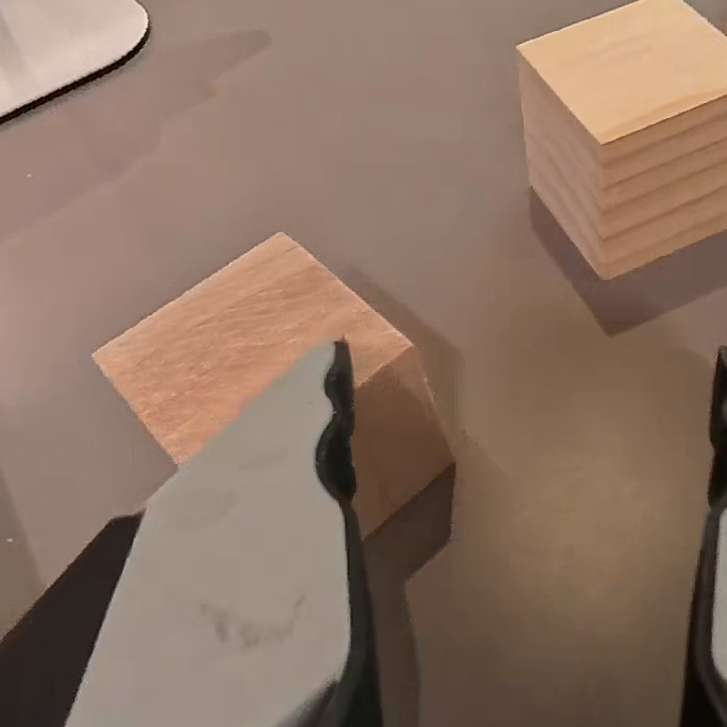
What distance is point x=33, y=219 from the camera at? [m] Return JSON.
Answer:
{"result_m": 0.305}
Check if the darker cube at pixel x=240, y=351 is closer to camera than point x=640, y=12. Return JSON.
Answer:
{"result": true}
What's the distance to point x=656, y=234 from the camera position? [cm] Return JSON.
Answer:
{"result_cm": 21.1}
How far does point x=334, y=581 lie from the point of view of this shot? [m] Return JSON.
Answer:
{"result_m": 0.083}
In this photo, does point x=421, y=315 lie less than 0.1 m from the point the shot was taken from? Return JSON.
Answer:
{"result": false}
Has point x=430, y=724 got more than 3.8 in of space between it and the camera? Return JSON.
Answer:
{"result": true}
